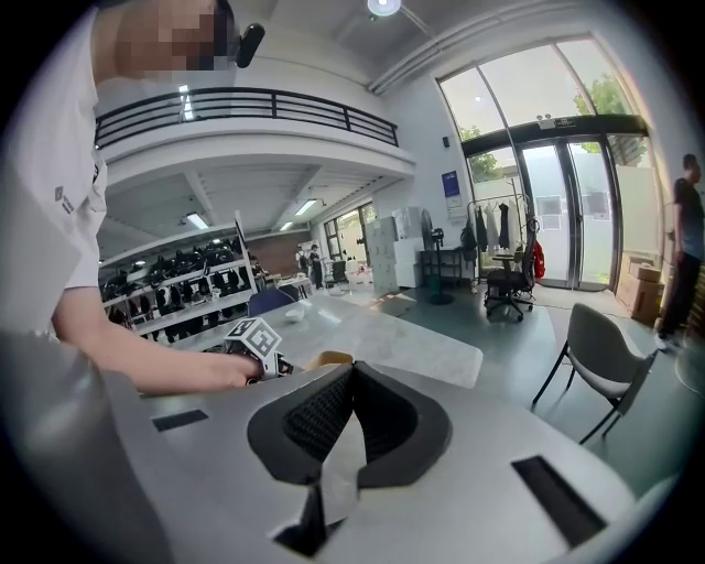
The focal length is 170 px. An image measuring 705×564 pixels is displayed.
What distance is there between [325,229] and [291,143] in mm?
3267

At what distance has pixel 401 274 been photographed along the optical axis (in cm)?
337.6

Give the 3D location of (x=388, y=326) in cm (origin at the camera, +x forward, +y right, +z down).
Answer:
(64.3, 13.2, 17.0)

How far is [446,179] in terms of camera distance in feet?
8.194

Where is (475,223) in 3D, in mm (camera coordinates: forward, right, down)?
(2359, 2010, -1011)

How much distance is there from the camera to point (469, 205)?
236.8cm

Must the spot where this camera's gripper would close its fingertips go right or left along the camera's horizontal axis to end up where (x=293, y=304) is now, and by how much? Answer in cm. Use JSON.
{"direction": "left", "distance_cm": 44.0}

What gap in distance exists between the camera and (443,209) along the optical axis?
9.005 feet

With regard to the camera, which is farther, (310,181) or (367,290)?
(367,290)

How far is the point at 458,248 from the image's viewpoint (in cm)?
265.7

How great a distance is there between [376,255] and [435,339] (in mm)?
3483

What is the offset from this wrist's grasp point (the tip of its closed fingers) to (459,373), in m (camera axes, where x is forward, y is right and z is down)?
(0.233, 0.262, 0.167)

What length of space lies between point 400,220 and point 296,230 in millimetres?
3009

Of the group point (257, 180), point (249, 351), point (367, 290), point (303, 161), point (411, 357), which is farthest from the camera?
point (367, 290)

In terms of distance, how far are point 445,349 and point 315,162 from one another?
2537mm

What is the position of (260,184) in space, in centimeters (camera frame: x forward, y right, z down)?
(258.1, -173.3, -182.2)

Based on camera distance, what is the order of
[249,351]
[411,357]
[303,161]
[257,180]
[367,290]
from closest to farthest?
[249,351]
[411,357]
[303,161]
[257,180]
[367,290]

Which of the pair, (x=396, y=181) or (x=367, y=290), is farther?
(x=367, y=290)

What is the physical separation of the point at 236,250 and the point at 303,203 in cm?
228.6

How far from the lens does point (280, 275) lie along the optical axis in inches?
181.36

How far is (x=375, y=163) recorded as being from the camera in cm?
237.7

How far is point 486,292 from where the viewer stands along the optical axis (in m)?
2.160

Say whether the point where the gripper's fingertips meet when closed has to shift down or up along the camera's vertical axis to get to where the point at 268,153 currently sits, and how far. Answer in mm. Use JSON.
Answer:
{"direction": "up", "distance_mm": 1532}

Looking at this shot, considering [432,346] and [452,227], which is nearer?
[432,346]

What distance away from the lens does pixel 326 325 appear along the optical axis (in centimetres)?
74.9

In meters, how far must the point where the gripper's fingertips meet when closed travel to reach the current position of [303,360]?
0.484

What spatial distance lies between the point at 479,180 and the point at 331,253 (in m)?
4.123
